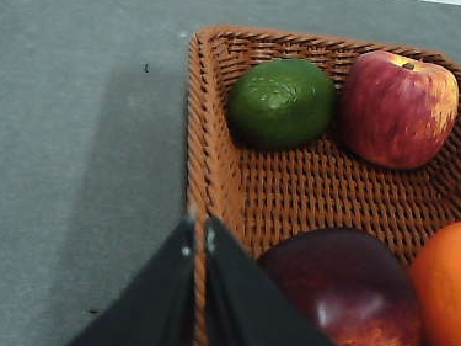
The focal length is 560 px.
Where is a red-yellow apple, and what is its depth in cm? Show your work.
Position in the image: (398, 101)
Opposite edges: (382, 165), (410, 59)
Apparent size = sqrt((410 - 382)**2 + (165 - 59)**2) = 110 px
Real size ~ 6.9 cm
Depth = focal length * real size / apparent size = 560 * 6.9 / 110 = 35.1 cm
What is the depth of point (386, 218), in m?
0.327
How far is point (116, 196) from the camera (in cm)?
33.0
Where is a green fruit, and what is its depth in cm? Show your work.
Position in the image: (280, 102)
Opposite edges: (227, 117), (335, 90)
Apparent size = sqrt((335 - 227)**2 + (117 - 90)**2) = 111 px
Real size ~ 7.3 cm
Depth = focal length * real size / apparent size = 560 * 7.3 / 111 = 36.8 cm
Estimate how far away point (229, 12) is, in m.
0.622
